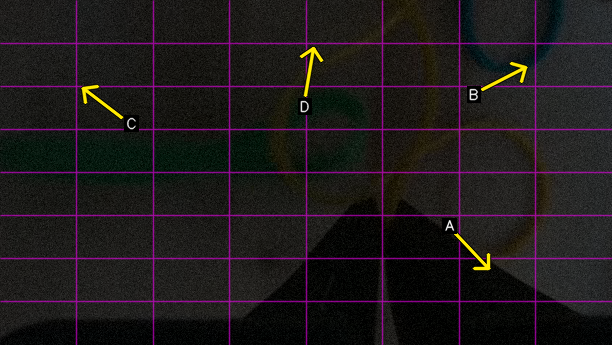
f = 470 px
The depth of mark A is 7.2 centimetres.
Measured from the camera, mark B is 11.5 centimetres away.
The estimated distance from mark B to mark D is 5.4 centimetres.
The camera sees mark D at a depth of 10.8 centimetres.
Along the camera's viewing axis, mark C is 10.4 centimetres out.
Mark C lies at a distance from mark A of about 8.8 centimetres.
